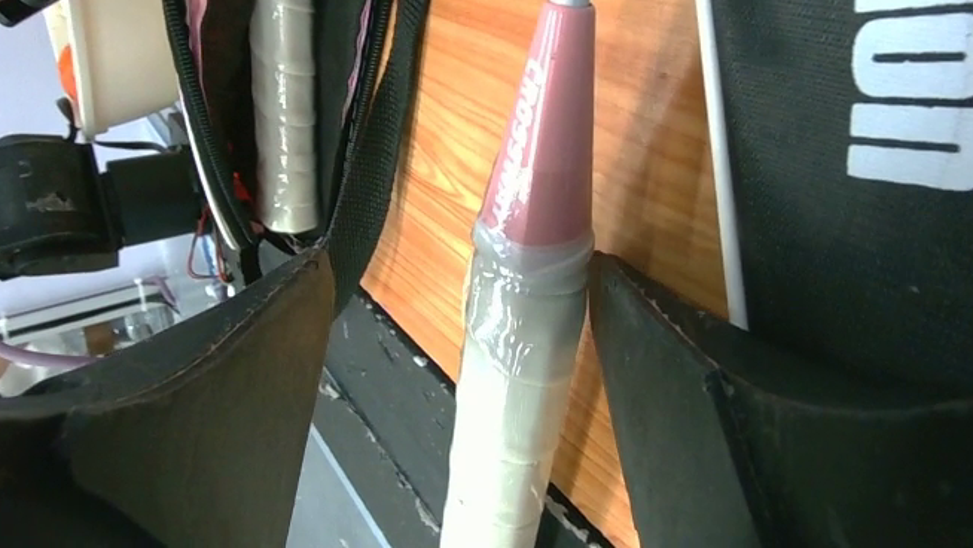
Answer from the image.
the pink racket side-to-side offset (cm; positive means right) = +1.8
